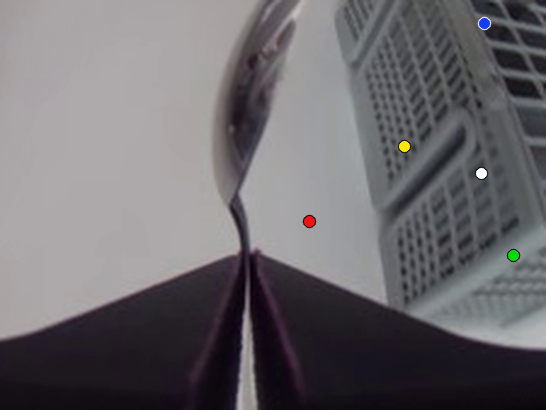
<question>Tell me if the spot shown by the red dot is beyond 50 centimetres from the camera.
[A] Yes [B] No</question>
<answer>B</answer>
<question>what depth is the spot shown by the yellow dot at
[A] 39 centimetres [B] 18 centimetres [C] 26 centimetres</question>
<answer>C</answer>
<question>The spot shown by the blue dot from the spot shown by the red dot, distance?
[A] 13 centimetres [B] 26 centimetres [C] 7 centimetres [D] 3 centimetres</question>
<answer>A</answer>
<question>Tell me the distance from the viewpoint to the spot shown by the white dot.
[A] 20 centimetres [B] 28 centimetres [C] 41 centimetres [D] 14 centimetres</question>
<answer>A</answer>
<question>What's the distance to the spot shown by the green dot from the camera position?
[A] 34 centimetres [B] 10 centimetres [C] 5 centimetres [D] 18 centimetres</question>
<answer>D</answer>
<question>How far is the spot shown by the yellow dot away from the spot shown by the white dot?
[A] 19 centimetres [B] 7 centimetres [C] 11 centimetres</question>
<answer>B</answer>
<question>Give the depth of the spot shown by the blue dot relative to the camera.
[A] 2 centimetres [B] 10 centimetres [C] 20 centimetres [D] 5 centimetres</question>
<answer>C</answer>
